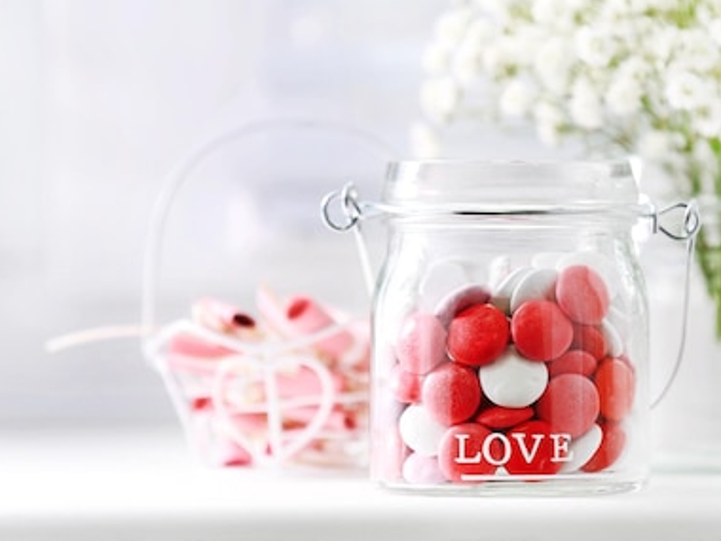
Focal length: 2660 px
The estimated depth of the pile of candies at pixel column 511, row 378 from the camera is 27.7 inches.
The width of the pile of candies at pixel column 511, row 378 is 2.6 inches.
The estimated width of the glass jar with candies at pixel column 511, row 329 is 2.9 inches.
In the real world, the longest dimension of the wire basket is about 4.0 inches.
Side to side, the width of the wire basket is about 2.6 inches.
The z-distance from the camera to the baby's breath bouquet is 30.0 inches.
